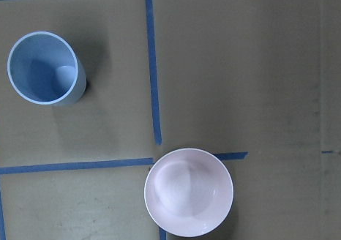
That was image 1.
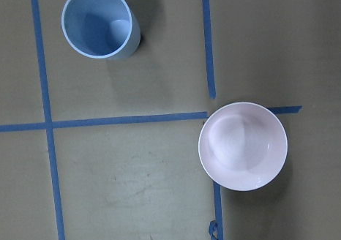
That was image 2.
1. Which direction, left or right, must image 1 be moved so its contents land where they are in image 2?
right
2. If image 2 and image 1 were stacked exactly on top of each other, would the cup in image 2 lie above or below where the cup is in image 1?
above
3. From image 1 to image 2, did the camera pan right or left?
left
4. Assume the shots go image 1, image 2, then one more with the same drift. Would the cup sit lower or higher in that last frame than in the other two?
higher
